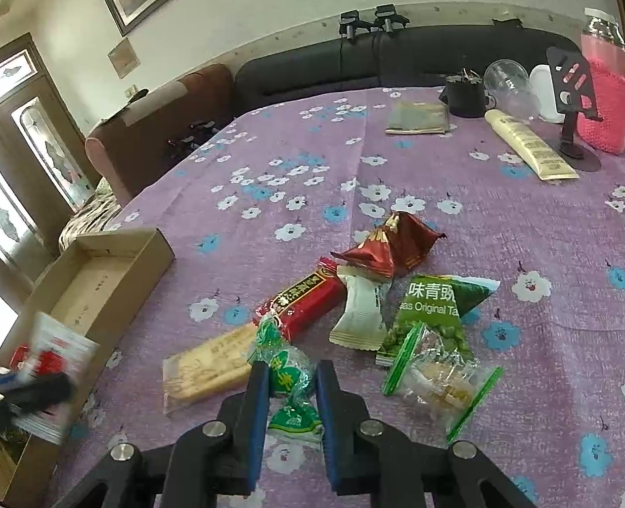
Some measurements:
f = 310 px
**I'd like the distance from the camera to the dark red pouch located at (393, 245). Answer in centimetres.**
The depth is 17.4 centimetres.

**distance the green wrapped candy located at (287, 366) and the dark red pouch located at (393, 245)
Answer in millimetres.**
Somewhere around 97 millimetres.

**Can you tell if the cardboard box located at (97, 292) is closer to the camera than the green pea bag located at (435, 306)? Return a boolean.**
False

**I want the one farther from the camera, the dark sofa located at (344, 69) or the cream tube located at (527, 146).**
Looks like the dark sofa.

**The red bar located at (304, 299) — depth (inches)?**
Looks like 6.8 inches.

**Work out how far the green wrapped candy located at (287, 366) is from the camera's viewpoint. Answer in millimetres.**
Around 112 millimetres.

